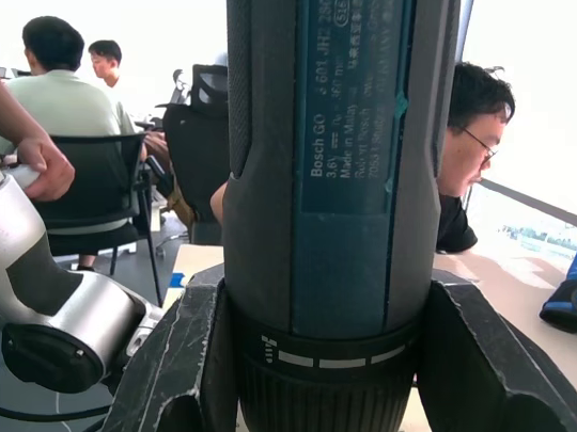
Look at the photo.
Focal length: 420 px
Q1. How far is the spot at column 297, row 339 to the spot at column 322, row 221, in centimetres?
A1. 2.1 centimetres

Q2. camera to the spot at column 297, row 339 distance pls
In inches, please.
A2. 2.7 inches

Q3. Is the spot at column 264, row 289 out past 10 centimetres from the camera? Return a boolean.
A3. false

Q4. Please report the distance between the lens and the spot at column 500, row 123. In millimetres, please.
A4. 765 millimetres

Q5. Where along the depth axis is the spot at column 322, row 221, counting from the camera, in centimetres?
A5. 6.3 centimetres

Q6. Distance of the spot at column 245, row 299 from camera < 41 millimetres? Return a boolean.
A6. false

